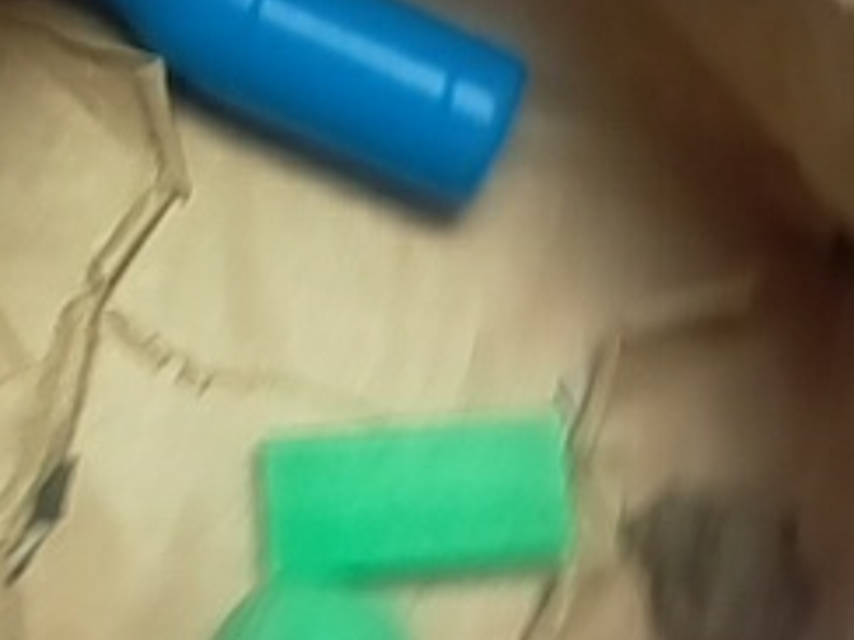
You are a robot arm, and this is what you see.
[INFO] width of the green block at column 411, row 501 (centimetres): 3.2
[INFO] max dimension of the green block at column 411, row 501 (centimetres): 6.1
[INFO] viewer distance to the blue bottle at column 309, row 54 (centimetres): 22.8
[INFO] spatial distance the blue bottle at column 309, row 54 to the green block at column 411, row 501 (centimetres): 9.1
